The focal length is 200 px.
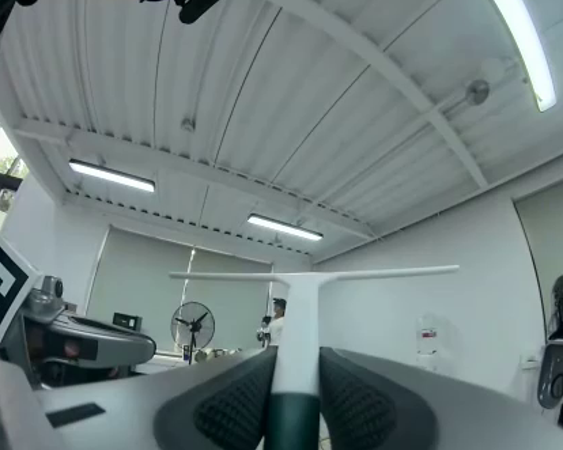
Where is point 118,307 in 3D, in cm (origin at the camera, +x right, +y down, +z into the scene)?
(-284.3, 133.0, 289.5)

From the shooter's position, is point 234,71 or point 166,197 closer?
point 234,71

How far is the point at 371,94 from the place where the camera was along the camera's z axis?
1387 mm

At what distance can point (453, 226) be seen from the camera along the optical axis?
209.1 cm

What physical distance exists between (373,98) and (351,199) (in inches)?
55.50

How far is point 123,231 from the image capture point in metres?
3.429

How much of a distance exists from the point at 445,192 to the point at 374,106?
1.586m

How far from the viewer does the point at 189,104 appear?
1618mm

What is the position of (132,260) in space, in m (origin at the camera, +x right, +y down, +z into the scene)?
(-2.734, 0.575, 3.318)

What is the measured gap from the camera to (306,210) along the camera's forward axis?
2.715 metres

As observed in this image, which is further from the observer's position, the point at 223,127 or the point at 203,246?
the point at 203,246

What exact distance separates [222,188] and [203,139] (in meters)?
0.606

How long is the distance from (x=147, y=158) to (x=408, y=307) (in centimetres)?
372.5

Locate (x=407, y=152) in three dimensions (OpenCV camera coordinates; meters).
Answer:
(1.247, -0.763, 1.810)

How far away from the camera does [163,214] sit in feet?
11.550

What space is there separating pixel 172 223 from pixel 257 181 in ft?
7.175

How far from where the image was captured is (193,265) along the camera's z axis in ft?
12.331

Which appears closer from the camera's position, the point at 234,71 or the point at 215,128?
the point at 234,71

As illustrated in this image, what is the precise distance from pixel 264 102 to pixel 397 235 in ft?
8.532

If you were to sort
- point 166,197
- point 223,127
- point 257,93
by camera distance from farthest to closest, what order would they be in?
point 166,197
point 223,127
point 257,93

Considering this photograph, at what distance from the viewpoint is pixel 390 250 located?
2899 millimetres

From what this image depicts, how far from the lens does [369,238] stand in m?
3.128

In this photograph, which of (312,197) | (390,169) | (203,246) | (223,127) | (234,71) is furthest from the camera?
(203,246)
